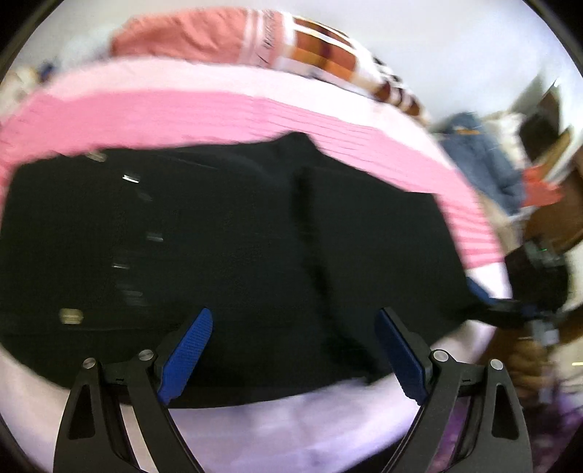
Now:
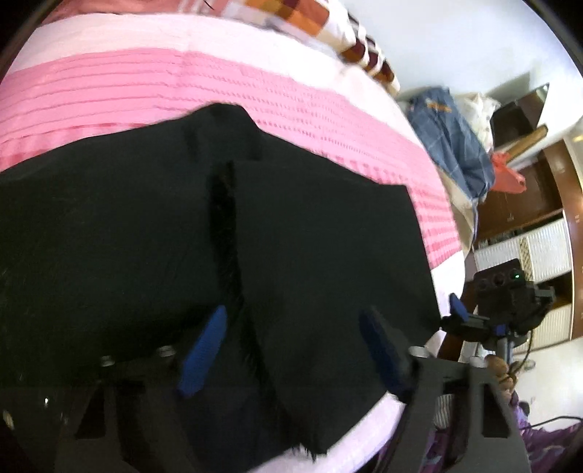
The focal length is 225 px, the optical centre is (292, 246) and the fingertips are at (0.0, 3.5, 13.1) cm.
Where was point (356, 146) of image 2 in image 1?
[395, 168]
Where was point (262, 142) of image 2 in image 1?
[323, 160]
